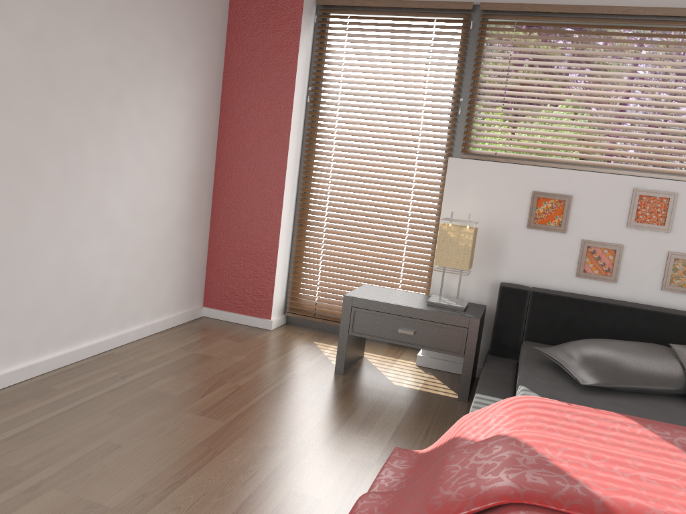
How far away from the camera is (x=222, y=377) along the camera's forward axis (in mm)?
2877

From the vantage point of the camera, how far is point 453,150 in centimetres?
357

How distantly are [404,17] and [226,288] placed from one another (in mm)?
2042

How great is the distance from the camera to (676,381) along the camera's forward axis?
238 centimetres

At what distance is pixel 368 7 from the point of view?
3.65m

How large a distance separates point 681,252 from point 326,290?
2.03 meters

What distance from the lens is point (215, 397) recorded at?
2625mm

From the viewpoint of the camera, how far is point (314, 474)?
81.3 inches

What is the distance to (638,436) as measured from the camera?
73.4 inches

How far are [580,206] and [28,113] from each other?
103 inches

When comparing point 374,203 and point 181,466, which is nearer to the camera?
point 181,466

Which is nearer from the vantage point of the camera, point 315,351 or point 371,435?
point 371,435

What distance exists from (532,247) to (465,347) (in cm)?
70

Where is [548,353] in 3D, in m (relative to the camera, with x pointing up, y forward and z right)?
(-0.43, 2.61, 0.90)

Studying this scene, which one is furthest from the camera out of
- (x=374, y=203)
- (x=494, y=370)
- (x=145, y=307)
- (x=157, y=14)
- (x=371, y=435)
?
(x=374, y=203)

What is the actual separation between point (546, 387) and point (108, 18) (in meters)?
2.51

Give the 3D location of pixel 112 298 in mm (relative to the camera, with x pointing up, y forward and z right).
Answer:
(-217, 3073, -1190)

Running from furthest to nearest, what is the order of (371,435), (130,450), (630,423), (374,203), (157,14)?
(374,203)
(157,14)
(371,435)
(130,450)
(630,423)

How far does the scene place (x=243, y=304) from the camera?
3.87m

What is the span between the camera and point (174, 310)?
3.64 meters

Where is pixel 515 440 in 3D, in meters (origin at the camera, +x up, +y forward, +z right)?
(-0.52, 1.69, 0.49)

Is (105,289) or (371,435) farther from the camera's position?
(105,289)

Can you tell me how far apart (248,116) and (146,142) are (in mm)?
795
